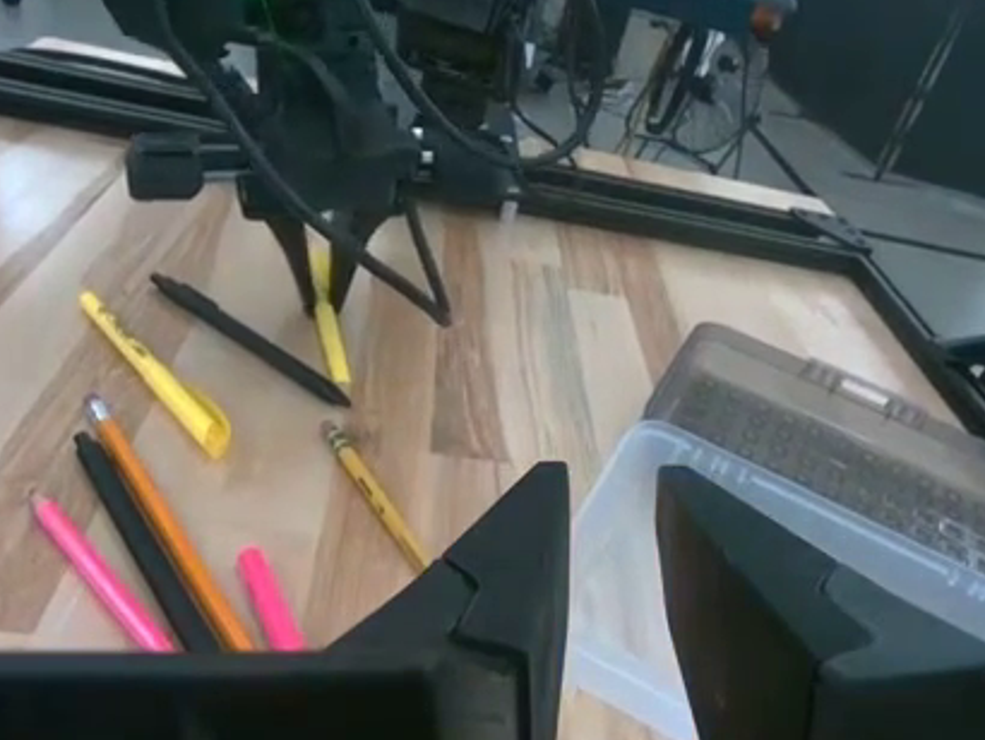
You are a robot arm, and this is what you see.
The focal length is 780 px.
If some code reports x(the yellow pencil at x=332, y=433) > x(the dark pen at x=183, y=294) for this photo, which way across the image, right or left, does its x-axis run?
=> Right
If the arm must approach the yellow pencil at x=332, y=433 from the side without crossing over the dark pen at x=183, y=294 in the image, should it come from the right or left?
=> Right
